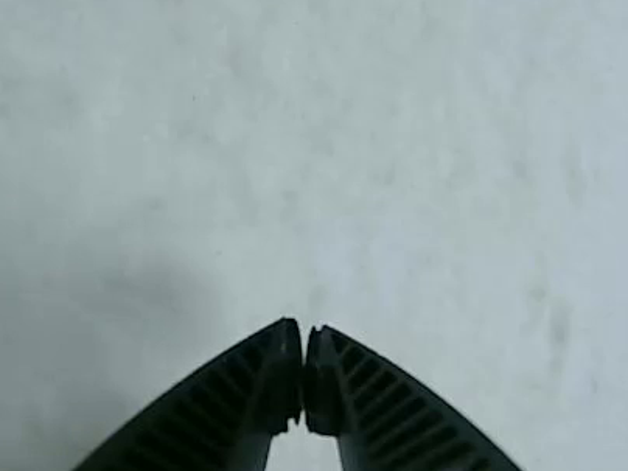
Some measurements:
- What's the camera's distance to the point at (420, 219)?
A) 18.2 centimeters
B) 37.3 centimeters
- A
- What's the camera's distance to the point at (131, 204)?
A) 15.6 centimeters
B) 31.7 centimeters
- A
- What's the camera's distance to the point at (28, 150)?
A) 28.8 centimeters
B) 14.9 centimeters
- B
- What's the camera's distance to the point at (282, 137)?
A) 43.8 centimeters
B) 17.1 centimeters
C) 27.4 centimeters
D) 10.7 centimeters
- B
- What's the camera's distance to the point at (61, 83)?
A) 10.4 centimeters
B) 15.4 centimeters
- B
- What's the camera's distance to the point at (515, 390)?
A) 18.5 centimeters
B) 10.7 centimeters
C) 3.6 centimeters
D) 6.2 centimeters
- A
